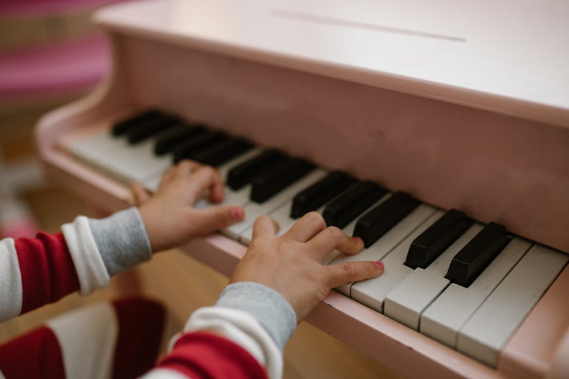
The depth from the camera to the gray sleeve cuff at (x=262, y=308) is 21.2 inches.
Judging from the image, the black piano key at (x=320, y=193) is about 2.1 inches long.
